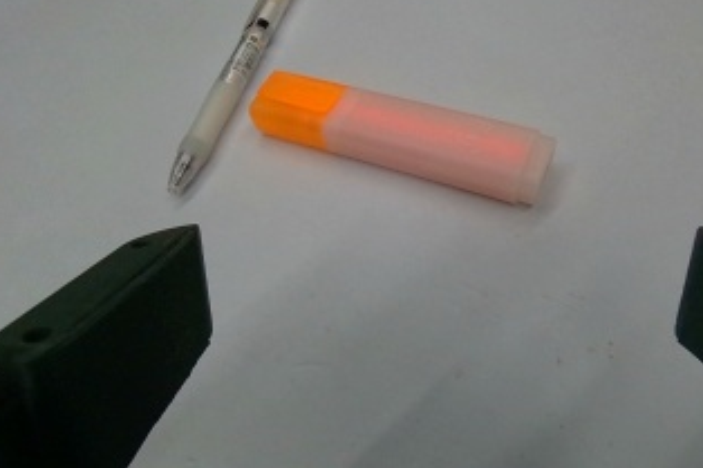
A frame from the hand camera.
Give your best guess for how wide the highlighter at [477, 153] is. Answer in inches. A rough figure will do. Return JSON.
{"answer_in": 1}
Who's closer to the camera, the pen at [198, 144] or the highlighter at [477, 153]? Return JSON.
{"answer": "highlighter"}
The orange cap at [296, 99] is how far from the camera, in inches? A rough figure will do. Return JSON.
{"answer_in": 7}
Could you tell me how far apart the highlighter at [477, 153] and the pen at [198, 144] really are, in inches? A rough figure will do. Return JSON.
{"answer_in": 4}
